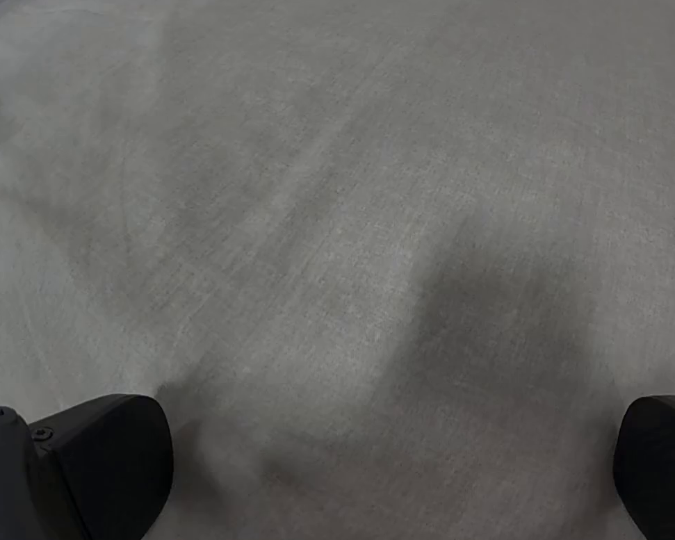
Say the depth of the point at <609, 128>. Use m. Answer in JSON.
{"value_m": 0.128}

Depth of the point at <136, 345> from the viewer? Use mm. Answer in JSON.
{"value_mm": 104}

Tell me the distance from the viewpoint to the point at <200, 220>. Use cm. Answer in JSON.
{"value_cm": 12.4}

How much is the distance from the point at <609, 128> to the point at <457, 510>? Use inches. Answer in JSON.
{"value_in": 5.9}

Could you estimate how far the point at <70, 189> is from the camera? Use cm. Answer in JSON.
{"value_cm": 14.1}

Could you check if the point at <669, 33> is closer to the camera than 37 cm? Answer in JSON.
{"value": true}

